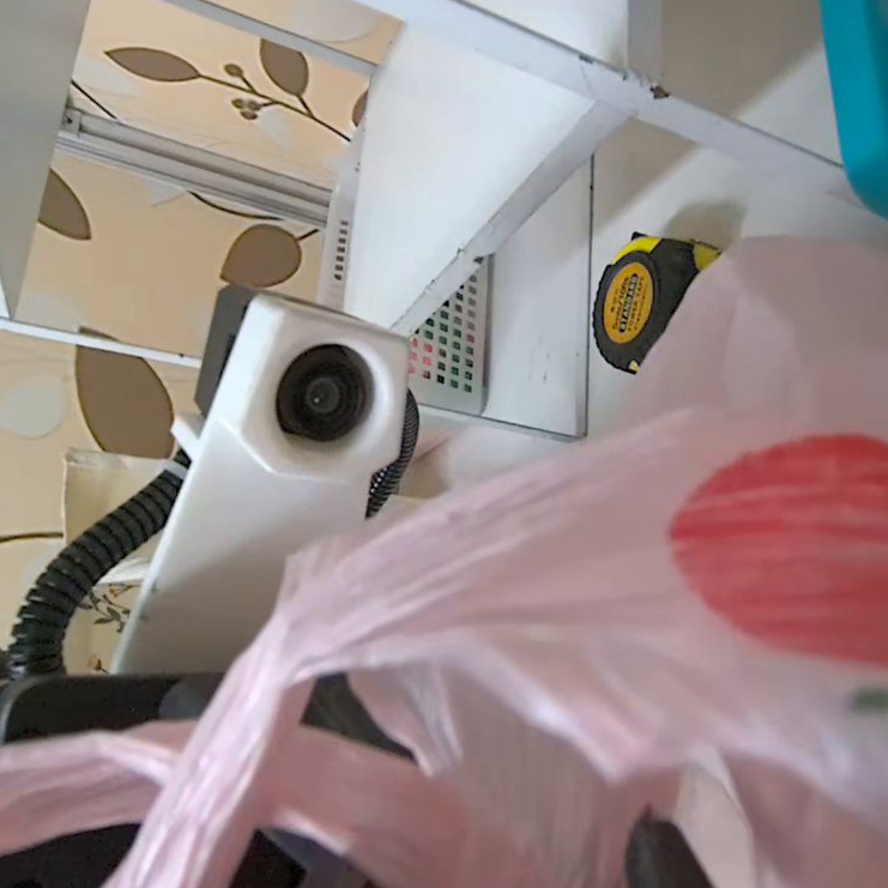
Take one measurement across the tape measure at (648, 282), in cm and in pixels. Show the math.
Actual size ≈ 7.2 cm
Edges: (599, 352), (679, 239)
Size in pixels = √((679 − 599)² + (352 − 239)²) = 138 px
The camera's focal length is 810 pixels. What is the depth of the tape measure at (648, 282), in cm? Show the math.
Distance = focal length × actual size / size in pixels = 810 × 7.2 / 138 = 42.3 cm
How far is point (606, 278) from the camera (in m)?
0.45
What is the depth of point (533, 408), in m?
0.59
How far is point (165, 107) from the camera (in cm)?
82.7
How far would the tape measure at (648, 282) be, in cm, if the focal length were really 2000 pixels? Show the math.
Distance = focal length × actual size / size in pixels = 2000 × 7.2 / 138 = 104.3 cm
